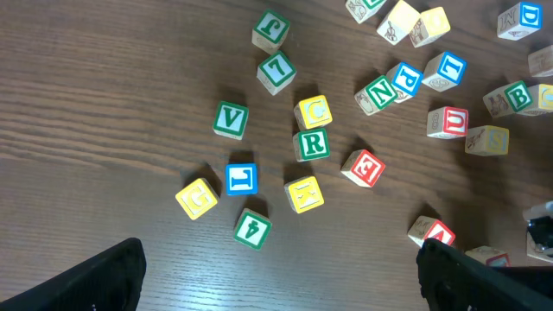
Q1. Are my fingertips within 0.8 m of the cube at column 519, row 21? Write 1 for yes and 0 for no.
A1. 1

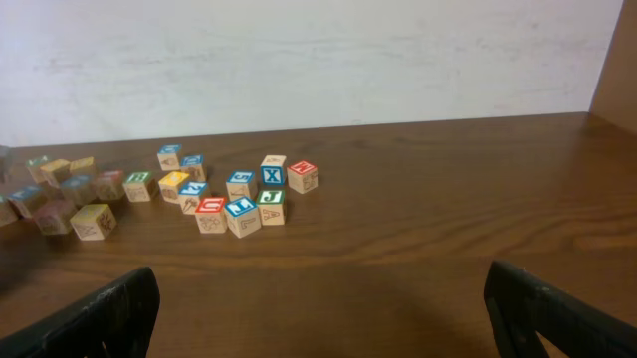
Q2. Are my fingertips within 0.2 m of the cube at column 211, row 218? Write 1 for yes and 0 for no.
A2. 0

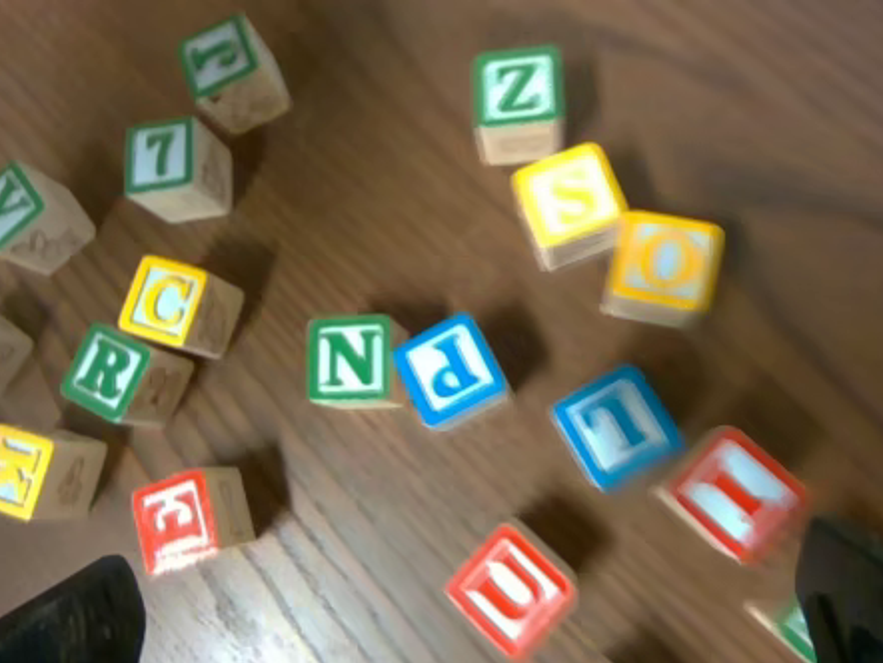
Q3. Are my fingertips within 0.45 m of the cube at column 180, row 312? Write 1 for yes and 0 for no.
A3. 1

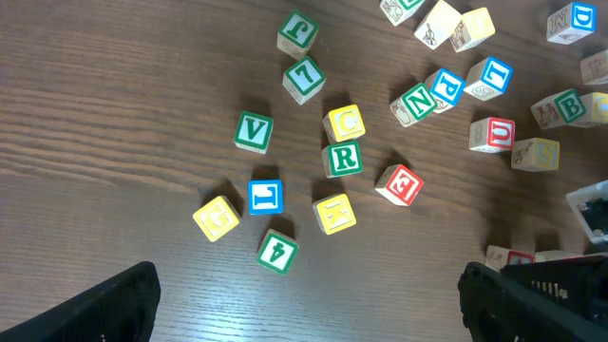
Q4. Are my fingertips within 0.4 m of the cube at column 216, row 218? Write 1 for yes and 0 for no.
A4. 1

